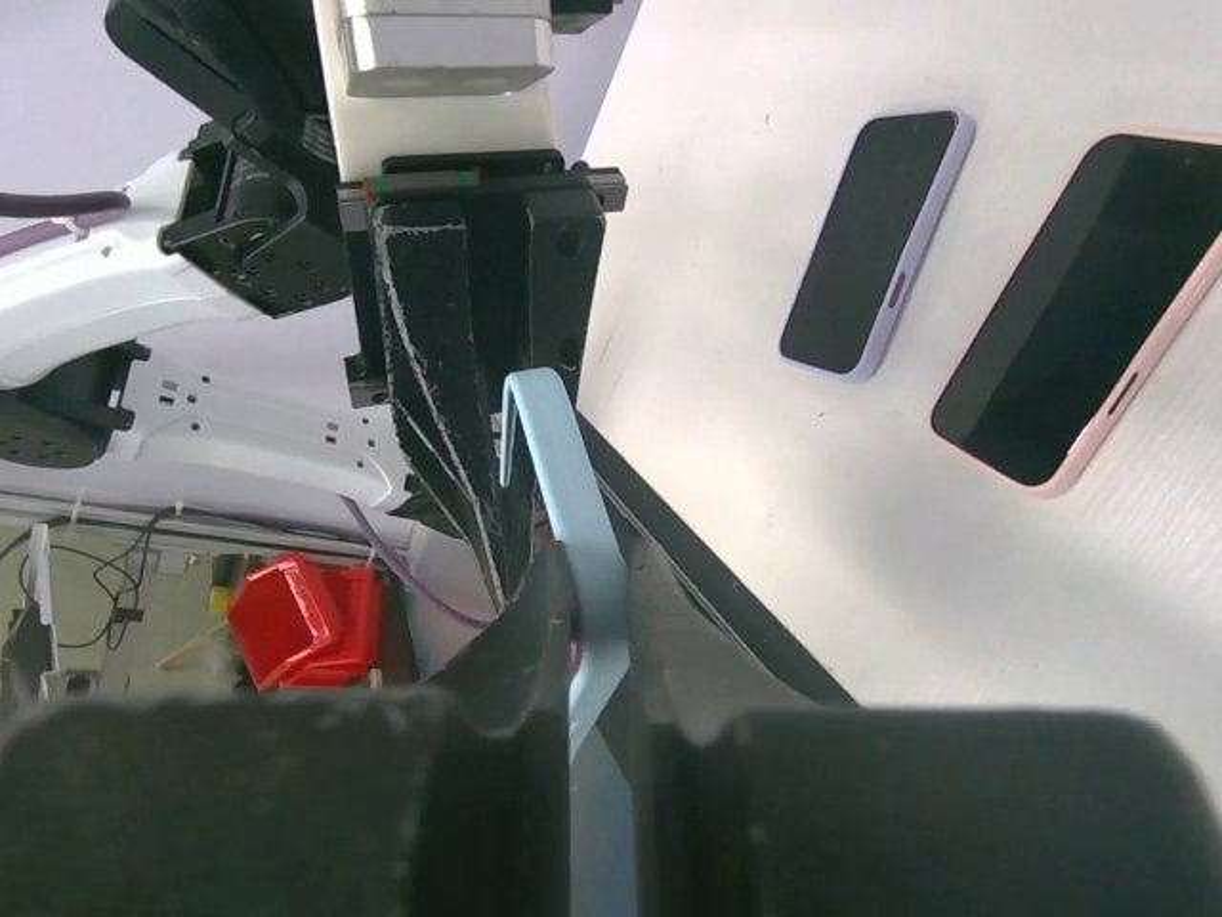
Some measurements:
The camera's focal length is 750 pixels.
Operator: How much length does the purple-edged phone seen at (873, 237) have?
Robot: 14.6 cm
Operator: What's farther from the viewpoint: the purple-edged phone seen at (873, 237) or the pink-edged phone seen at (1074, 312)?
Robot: the purple-edged phone
